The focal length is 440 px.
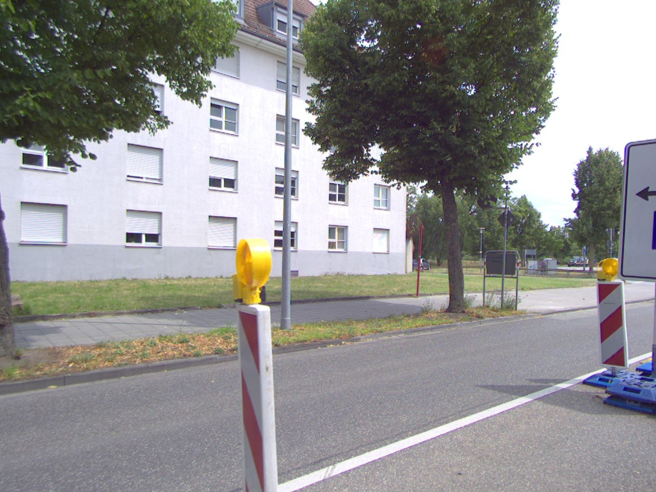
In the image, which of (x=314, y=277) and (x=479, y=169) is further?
(x=314, y=277)

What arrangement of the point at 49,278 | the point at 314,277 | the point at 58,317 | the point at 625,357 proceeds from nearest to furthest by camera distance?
the point at 625,357 < the point at 58,317 < the point at 49,278 < the point at 314,277

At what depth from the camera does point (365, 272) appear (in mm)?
24442

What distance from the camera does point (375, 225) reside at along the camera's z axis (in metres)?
28.4

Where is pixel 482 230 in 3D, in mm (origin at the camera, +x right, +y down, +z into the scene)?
(20498, -1998, 59562)

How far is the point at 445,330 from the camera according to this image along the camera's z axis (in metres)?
9.30

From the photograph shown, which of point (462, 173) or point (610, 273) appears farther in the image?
point (462, 173)

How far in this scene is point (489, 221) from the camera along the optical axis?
5988cm

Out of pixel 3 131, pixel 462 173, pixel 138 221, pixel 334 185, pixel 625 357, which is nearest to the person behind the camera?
pixel 3 131

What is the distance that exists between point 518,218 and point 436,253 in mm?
17456

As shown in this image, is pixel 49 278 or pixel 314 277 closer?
pixel 49 278

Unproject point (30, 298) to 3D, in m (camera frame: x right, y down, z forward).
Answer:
(-7.51, 1.27, 10.63)

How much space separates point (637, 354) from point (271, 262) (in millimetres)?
17478

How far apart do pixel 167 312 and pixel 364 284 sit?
955 centimetres

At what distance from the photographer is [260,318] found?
376 inches

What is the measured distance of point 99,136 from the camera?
20.7 ft

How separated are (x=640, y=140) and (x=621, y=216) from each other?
0.92 m

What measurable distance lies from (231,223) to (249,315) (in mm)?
12200

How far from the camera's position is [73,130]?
604cm

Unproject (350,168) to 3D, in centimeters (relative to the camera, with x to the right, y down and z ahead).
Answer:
(63, -207, 1229)

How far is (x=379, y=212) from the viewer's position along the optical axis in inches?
1115

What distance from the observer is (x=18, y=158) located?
51.1ft

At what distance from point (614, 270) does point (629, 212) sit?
69 centimetres
